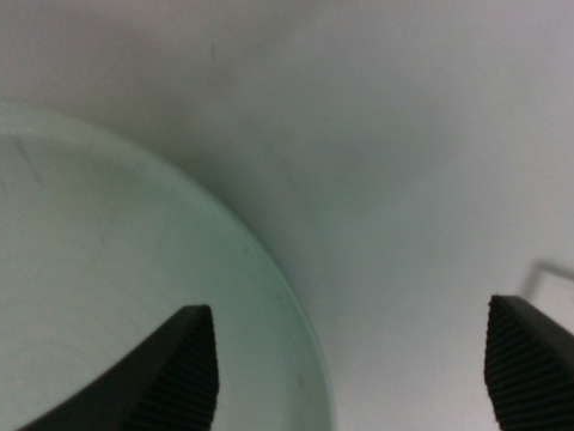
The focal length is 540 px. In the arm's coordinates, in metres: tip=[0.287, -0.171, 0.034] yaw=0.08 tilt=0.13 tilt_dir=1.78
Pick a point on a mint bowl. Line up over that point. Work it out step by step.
Mint bowl: pixel (83, 287)
Going straight down, the gripper lands at: (354, 279)
Offset right in the picture ≈ -0.091 m
Offset up in the picture ≈ -0.004 m
Picture right, in the arm's axes = (cos(yaw), sin(yaw)) = (cos(0.08), sin(0.08)) = (0.997, 0.080)
Picture up, in the arm's axes = (-sin(yaw), cos(yaw)) = (-0.080, 0.997)
Move = offset right × picture right + offset up × picture up = -0.091 × (0.997, 0.080) + (-0.004) × (-0.080, 0.997) = (-0.090, -0.011) m
Goal = tip + move = (0.287, -0.171) + (-0.090, -0.011) = (0.197, -0.182) m
Distance to move = √((-0.090)² + (-0.011)²) = 0.091 m
Lined up before moving (within 0.02 m)? 0.091 ≥ 0.02, so no
